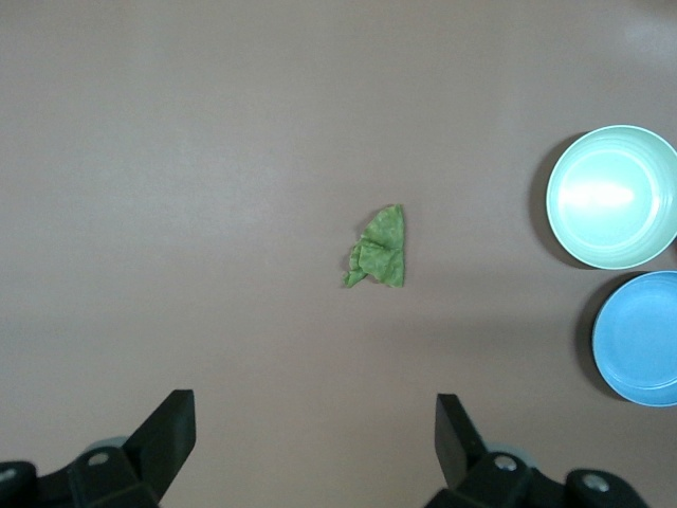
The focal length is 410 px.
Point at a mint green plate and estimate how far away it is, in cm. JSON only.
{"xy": [611, 185], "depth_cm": 57.4}
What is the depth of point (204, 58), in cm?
56.8
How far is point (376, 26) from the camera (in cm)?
56.6
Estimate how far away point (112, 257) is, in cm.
58.9
